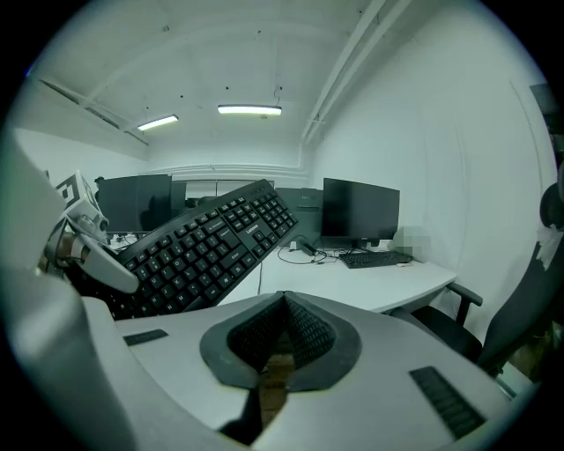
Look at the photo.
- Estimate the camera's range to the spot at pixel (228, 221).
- That's 0.7 ft.
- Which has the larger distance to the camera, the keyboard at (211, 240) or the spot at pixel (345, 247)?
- That would be the spot at pixel (345, 247).
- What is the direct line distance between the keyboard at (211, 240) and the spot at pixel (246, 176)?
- Best guess: 12.5 ft.
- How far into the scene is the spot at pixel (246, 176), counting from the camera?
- That's 11.8 ft.
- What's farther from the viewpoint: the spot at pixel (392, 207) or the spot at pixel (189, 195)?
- The spot at pixel (189, 195) lies farther out.
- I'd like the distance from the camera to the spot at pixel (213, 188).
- Close to 12.2 ft.
